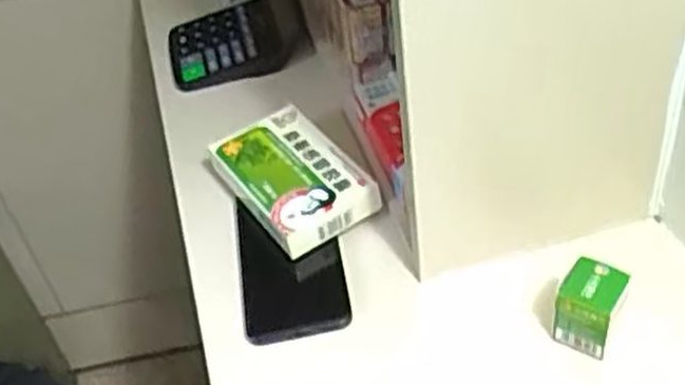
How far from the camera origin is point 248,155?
0.702 metres

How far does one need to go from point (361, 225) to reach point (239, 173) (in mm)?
111

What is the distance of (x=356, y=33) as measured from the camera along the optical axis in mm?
708

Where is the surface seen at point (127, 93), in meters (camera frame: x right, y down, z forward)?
(-0.274, -0.127, 1.079)

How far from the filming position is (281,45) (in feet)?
2.785

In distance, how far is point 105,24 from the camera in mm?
1009

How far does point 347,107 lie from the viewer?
31.16 inches

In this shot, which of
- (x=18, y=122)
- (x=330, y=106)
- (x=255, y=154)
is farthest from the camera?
(x=18, y=122)

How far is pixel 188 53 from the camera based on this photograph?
33.48 inches

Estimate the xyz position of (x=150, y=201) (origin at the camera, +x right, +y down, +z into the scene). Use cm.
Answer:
(-26.9, 1.3, 118.9)

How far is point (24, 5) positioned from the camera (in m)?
1.014

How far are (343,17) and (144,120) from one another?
19.04 inches

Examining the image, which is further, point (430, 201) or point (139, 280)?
point (139, 280)

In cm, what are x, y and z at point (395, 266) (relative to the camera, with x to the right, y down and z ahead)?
(4.1, 5.7, 64.7)

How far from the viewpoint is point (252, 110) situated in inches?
33.72

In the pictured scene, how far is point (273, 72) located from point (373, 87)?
15.0 cm

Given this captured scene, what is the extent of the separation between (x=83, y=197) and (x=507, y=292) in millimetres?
757

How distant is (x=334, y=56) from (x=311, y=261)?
0.230m

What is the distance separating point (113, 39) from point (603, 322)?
70.5 cm

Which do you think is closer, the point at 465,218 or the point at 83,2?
the point at 465,218

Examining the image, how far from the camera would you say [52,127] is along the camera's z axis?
1.133m

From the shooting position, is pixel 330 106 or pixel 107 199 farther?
pixel 107 199

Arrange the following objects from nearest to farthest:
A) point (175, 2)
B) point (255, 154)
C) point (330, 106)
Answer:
point (255, 154)
point (330, 106)
point (175, 2)
